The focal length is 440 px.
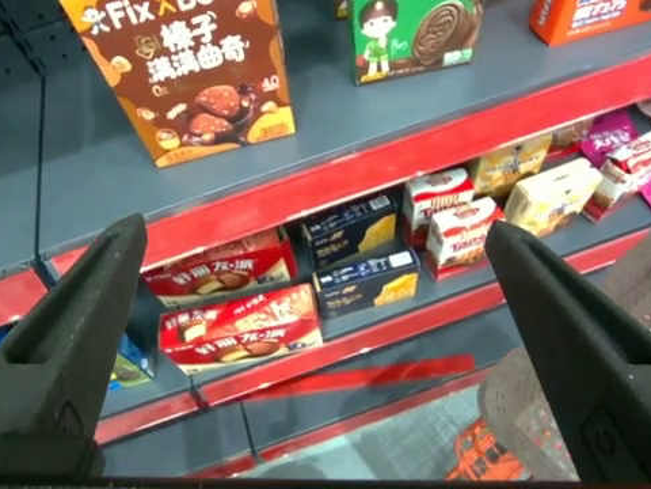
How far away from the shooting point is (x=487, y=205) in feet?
2.408

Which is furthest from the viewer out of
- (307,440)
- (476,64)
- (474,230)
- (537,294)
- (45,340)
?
(307,440)

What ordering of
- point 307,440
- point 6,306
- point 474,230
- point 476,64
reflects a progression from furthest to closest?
point 307,440
point 474,230
point 476,64
point 6,306

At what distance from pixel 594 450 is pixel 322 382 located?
3.519 ft

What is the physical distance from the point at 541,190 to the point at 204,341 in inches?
21.90

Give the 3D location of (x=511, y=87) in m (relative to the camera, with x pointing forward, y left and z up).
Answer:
(0.421, -0.168, 0.143)

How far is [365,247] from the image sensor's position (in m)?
0.828

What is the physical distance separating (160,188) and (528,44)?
37.7 centimetres

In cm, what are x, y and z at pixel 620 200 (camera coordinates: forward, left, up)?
(78.7, -48.9, 7.4)

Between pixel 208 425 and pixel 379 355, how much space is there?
454 millimetres

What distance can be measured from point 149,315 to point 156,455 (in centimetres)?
47.4

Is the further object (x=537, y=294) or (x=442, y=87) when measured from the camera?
(x=442, y=87)

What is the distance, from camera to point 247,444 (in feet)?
3.438

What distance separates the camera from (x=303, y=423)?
1071 millimetres

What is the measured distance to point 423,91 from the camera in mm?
430

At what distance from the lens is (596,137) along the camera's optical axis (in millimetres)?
913

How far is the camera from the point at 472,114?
1.360ft

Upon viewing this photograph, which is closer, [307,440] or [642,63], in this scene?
[642,63]

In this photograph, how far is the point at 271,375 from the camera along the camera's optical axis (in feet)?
2.439

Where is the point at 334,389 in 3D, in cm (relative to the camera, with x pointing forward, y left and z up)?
(110.5, -2.0, -35.5)

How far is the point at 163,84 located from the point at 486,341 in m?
1.035

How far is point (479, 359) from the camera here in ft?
3.716

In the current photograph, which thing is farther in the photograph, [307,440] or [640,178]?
[307,440]
